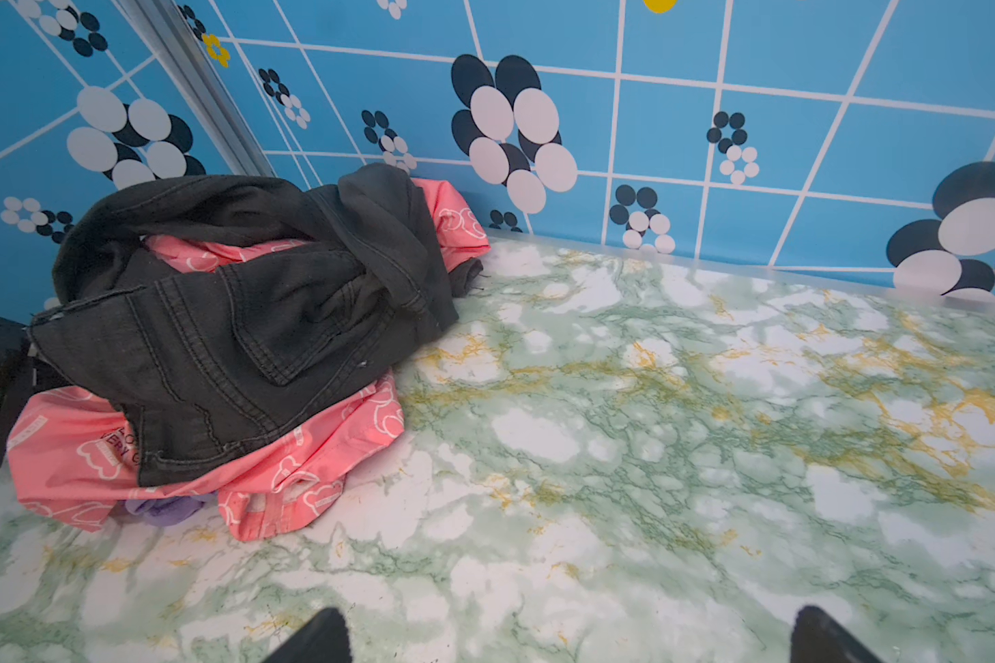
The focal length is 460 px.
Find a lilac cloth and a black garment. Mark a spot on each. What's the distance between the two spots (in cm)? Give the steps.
Lilac cloth: pixel (170, 510), depth ≈ 38.2 cm
Black garment: pixel (220, 354), depth ≈ 34.3 cm
Difference in the image plane ≈ 14.1 cm
Depth difference = 38.2 - 34.3 = 3.9 cm
Total distance = √(difference in the image plane² + depth difference²) = √(14.1² + 3.9²) = 14.6 cm
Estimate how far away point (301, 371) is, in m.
0.375
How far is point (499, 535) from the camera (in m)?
0.349
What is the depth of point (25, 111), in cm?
51.8
